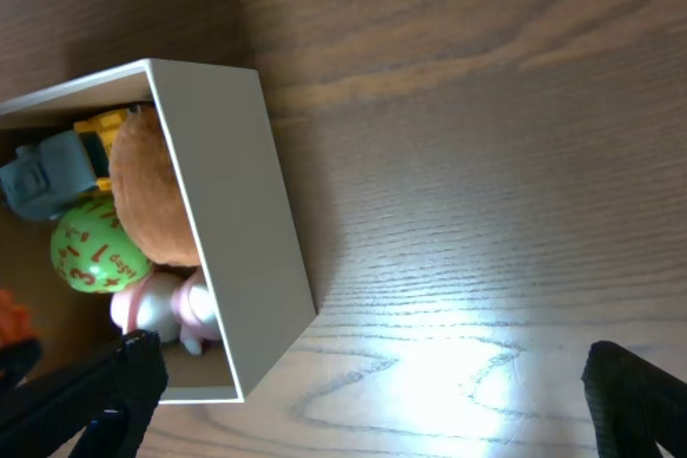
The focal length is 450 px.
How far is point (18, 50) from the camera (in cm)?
36.4
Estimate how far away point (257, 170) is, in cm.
29.3
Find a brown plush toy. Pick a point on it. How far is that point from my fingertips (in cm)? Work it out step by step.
Where the fingertips would meet: pixel (369, 372), depth ≈ 9.5 cm
Brown plush toy: pixel (151, 215), depth ≈ 25.5 cm
Forward = object depth - fingertip depth = 25.5 - 9.5 = 16.0 cm
Right of the fingertips ≈ -12.5 cm
Down from the fingertips ≈ -3.0 cm
Total distance = √(forward² + right² + down²) = √(16.0² + (-12.5)² + (-3.0)²) = 20.5 cm
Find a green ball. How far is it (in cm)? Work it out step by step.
Position in the image: (100, 262)
Edges: (69, 210), (118, 291)
Size in pixels = √((118 - 69)² + (291 - 210)²) = 95 px
Real size ≈ 6.3 cm
Distance = focal length · real size / size in pixels = 450 · 6.3 / 95 = 29.8 cm
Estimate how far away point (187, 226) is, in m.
0.257
